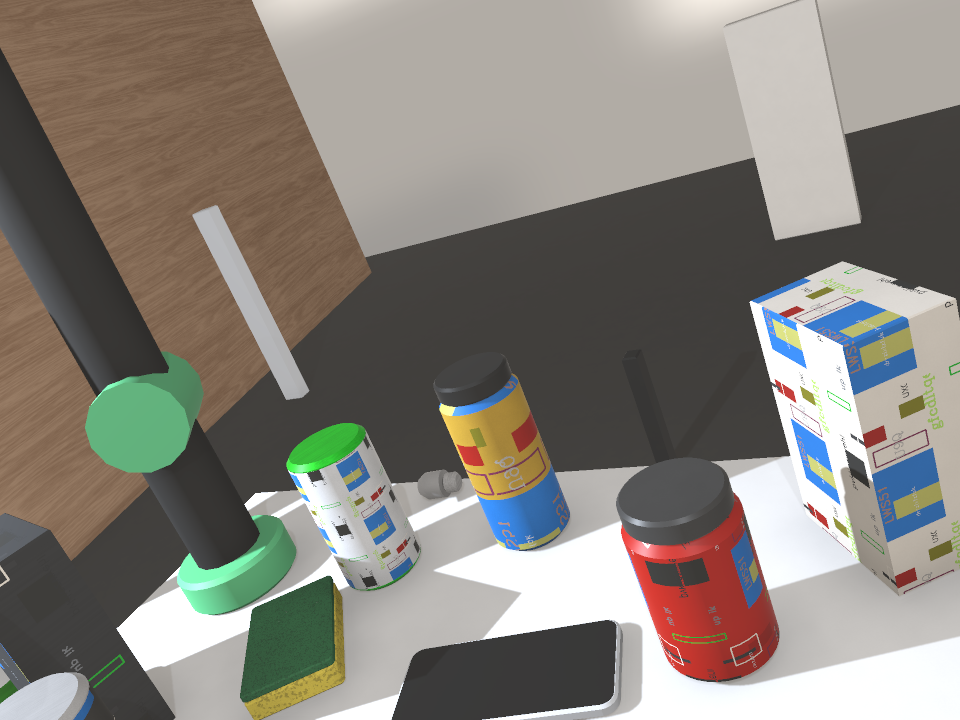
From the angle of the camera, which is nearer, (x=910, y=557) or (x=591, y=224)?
(x=910, y=557)

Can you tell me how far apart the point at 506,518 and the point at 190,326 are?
11.674 feet

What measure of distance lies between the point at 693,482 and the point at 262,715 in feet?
1.11

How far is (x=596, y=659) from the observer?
1.606 feet

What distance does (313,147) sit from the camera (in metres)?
5.24

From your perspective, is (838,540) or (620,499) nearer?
(620,499)

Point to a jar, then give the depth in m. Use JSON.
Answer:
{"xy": [502, 451], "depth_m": 0.588}

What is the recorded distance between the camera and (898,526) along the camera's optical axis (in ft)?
1.46

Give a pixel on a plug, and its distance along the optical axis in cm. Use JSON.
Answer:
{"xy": [439, 484], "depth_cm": 73.5}

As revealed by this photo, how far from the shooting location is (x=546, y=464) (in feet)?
2.01

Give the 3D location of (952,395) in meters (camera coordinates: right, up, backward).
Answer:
(0.243, -0.018, -0.424)

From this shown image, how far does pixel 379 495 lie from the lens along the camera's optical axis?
63.5cm

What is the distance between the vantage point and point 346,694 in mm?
556

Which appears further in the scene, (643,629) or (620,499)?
(643,629)

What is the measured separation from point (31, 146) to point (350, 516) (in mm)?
354

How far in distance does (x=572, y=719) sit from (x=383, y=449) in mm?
2494

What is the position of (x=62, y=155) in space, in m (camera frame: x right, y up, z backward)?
(-1.725, 0.845, -3.407)

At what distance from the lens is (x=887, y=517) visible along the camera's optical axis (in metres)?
0.44

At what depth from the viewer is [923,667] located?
0.41 metres
